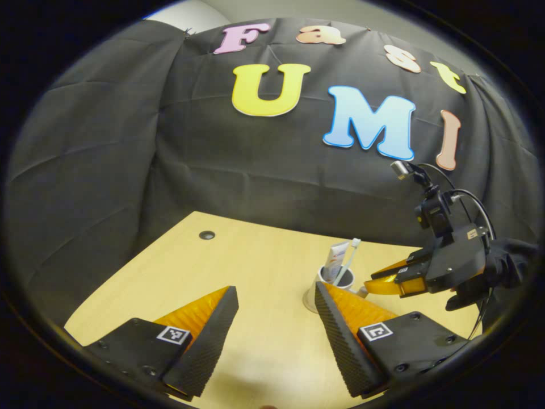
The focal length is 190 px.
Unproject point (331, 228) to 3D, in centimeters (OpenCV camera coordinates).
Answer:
(28.2, 12.7, 81.5)

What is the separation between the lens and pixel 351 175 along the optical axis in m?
0.738

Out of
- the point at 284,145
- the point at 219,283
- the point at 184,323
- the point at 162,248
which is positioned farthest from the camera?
the point at 284,145

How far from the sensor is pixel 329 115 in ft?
2.283

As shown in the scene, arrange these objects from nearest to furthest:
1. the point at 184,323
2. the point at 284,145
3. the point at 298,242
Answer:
the point at 184,323 → the point at 298,242 → the point at 284,145

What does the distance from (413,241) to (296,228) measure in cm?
65.0

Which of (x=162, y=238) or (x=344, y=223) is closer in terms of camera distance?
(x=162, y=238)

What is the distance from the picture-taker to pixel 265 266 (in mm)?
529

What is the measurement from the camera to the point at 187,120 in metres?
0.769

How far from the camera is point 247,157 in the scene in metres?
0.812

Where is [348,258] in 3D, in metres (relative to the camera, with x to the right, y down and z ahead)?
(0.292, 0.234, 0.622)

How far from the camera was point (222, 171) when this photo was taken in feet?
2.781

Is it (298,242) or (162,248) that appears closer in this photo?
(162,248)

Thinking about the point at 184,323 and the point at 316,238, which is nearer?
the point at 184,323

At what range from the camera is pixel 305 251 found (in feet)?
2.107

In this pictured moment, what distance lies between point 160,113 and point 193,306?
1.126 meters

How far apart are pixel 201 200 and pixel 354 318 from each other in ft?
3.075

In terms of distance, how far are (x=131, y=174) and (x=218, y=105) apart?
59.4 centimetres

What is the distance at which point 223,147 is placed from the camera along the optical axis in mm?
806

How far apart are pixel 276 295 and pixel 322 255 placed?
28.6 cm

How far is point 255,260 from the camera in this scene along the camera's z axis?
21.50 inches

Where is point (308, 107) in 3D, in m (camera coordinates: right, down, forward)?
(0.164, -0.504, 0.702)

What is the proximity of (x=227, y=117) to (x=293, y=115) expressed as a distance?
314 mm
